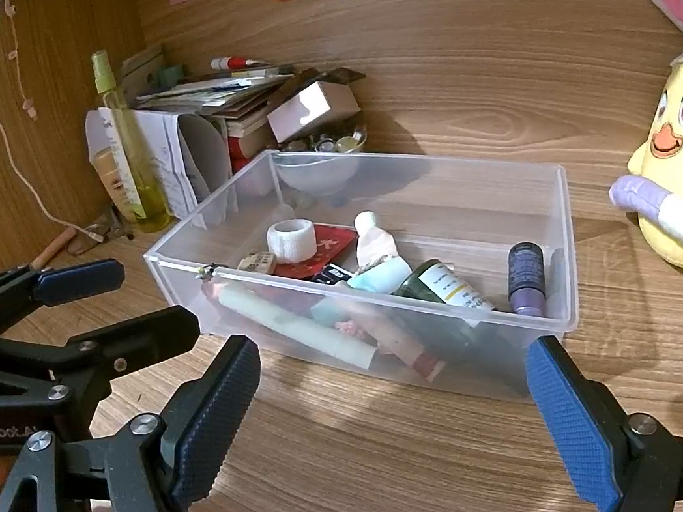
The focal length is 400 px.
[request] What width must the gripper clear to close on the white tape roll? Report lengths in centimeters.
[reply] 3.8 cm
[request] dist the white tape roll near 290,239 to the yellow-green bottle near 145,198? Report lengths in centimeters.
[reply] 23.2 cm
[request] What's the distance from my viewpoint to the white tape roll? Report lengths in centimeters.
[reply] 30.1 cm
